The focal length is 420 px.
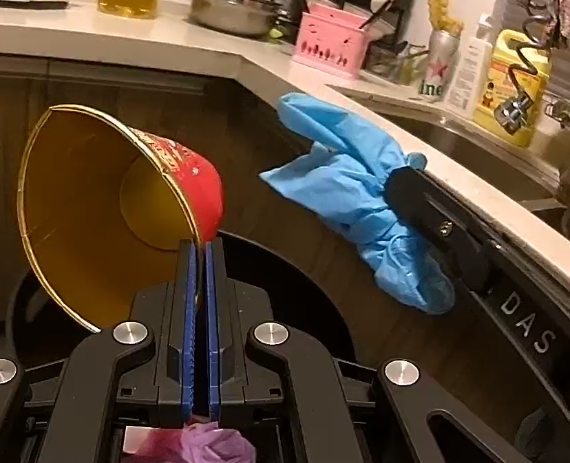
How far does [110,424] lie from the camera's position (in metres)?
0.063

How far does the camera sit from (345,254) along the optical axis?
0.530m

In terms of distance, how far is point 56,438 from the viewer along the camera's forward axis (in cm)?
5.5

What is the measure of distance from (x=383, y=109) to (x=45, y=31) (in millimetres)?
629

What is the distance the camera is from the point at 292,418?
0.230ft

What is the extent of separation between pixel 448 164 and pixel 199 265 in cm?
39.4

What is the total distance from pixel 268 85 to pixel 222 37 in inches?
15.43

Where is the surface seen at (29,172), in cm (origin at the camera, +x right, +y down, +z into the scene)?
(-9.0, -1.8, 12.8)

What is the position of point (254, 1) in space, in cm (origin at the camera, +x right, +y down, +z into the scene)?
(-6.3, -59.3, 97.3)

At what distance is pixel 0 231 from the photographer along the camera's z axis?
690 mm

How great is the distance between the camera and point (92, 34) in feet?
1.850

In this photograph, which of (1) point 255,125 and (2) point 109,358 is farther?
(1) point 255,125

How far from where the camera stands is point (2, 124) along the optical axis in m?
0.584

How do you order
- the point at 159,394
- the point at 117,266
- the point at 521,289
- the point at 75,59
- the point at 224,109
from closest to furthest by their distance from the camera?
the point at 159,394 < the point at 521,289 < the point at 117,266 < the point at 75,59 < the point at 224,109

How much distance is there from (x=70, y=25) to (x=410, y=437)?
73.6cm

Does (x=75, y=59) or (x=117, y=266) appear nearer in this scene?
(x=117, y=266)

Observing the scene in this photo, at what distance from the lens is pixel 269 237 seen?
68.1 centimetres

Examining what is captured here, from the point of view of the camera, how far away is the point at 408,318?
1.453ft

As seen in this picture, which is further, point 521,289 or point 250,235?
point 250,235

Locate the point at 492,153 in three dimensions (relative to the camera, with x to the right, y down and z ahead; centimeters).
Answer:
(42.6, -13.4, 76.7)

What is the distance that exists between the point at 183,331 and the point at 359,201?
0.105 metres

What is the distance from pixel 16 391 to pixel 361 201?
0.142m

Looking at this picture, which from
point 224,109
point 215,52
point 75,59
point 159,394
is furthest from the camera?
point 224,109
